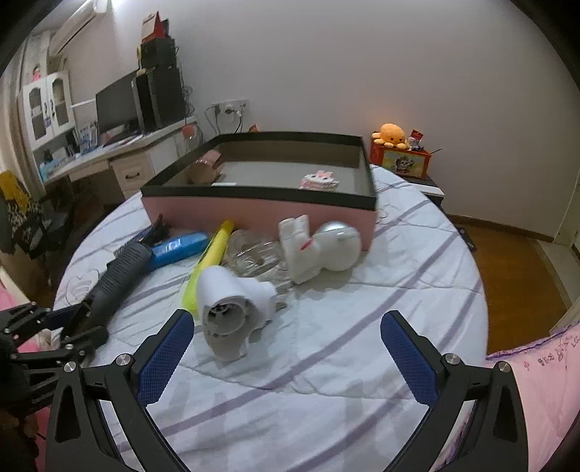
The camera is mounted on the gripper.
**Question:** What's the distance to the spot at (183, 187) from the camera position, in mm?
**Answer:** That's 218 millimetres.

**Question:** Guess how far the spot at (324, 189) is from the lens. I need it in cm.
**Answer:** 25.9 centimetres from the camera.

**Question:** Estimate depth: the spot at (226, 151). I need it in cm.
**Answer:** It's 40.4 centimetres away.

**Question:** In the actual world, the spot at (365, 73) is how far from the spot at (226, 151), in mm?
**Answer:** It's about 1066 millimetres.

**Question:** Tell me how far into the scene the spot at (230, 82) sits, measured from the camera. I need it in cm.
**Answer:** That's 101.9 centimetres.

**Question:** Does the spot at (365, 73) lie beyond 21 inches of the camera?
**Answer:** Yes.

